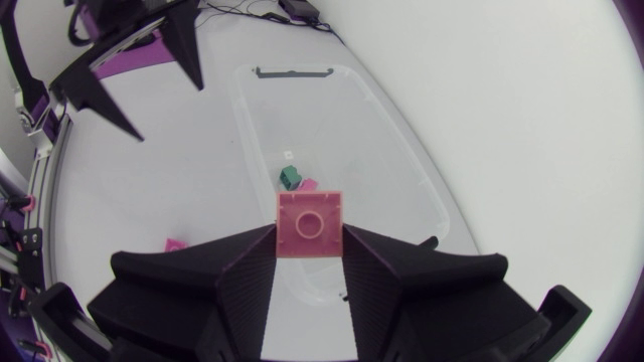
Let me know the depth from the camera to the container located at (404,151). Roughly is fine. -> 27 centimetres
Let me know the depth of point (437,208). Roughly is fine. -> 24 centimetres
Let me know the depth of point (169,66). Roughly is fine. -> 47 centimetres
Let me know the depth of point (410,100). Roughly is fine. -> 59 centimetres
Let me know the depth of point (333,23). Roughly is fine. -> 82 centimetres
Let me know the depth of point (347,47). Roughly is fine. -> 77 centimetres
